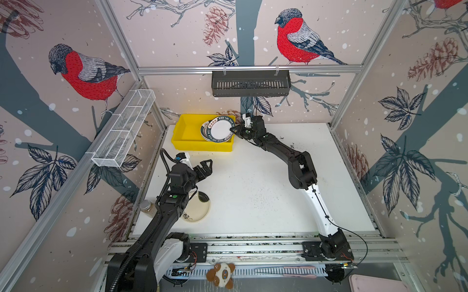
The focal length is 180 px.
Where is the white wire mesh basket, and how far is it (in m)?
(112, 150), 0.717 m
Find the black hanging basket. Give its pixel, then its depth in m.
(225, 83), 0.972 m
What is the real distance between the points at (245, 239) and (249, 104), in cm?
78.8
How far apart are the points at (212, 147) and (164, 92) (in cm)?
46.1
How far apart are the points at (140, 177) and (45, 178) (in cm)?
49.9
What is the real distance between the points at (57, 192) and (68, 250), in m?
0.206
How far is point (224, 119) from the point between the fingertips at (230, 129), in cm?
9.6
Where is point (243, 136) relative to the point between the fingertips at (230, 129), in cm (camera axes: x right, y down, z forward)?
7.4, 4.0, -6.8
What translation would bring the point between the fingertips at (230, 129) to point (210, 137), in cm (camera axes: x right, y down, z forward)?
-12.1, 4.2, 1.8
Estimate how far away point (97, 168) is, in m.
0.713
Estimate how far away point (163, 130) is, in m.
1.294
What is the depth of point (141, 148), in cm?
103.9
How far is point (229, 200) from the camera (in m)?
0.897
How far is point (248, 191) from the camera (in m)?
0.934
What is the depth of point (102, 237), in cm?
73.5
